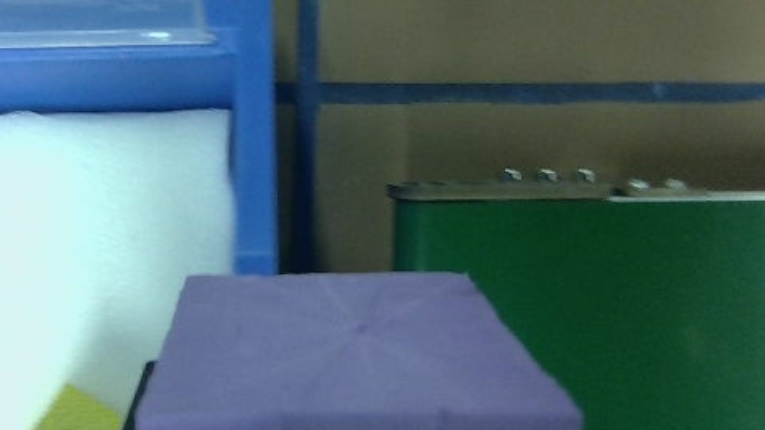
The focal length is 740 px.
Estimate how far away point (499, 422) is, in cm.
11.2
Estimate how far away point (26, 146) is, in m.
0.315
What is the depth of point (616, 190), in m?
0.279
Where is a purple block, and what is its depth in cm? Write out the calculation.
Location: (265, 425)
Edge pixels: (146, 393), (563, 393)
Apparent size = 563 - 146 = 417 px
Physical size ≈ 6.5 cm
Distance from the camera = focal length · physical size / apparent size = 740 · 6.5 / 417 = 11.5 cm
